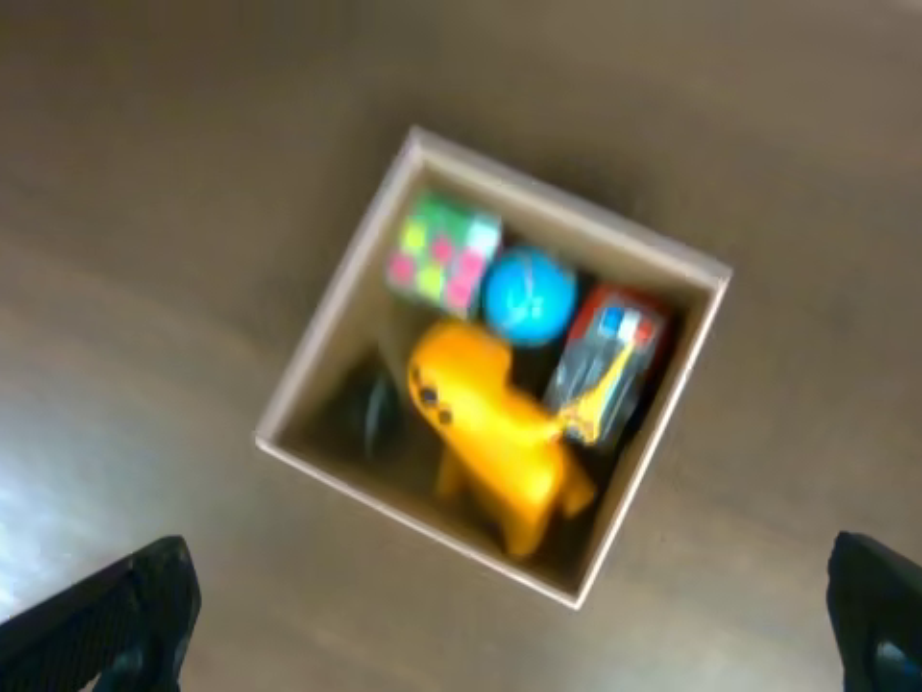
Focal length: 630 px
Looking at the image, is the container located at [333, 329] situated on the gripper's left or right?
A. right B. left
B.

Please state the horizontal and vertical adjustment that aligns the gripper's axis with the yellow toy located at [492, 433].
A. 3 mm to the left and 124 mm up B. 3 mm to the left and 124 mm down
B.

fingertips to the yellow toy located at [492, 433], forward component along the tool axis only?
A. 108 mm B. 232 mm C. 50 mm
B.

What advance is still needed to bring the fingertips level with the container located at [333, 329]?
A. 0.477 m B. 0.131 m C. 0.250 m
C.

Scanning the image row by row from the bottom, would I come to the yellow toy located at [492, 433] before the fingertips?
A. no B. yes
A.

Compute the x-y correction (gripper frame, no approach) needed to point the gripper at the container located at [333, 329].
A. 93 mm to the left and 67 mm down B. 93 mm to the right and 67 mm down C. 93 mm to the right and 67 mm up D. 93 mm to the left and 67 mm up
A.

